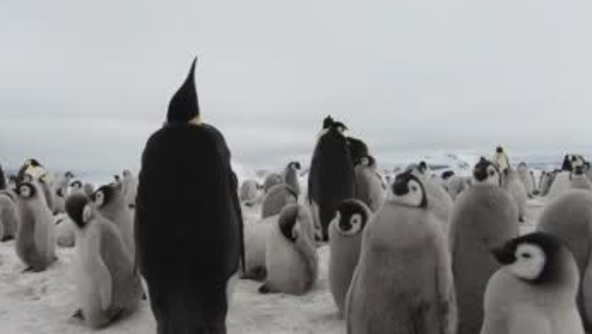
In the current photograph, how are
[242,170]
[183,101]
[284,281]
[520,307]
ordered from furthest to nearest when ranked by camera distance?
[242,170], [284,281], [183,101], [520,307]

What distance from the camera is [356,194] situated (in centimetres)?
953

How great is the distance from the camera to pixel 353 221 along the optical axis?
15.3 ft

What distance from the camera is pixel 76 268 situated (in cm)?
481

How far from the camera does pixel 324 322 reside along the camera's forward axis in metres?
4.92

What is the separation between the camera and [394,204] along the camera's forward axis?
3551 millimetres

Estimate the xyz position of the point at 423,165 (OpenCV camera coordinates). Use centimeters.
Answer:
(335, -3, 1663)

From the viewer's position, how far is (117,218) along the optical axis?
5.89m

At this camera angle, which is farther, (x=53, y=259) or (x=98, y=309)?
(x=53, y=259)

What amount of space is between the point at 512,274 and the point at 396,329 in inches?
33.4

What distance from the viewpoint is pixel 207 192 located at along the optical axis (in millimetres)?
4103

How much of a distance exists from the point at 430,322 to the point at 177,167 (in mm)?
1868

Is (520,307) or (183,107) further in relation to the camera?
(183,107)

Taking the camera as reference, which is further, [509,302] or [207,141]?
[207,141]

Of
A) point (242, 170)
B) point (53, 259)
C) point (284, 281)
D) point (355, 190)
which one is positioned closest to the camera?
point (284, 281)

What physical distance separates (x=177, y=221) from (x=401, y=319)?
5.30ft

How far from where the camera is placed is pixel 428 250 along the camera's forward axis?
338cm

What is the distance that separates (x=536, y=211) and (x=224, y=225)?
11.5m

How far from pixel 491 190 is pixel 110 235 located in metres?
2.98

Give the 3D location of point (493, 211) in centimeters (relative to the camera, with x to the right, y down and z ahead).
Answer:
(129, 30, 414)

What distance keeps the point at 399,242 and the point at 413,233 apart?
0.29ft

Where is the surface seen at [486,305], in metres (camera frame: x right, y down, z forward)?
(0.84, 0.62, 2.77)

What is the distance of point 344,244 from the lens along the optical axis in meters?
4.97
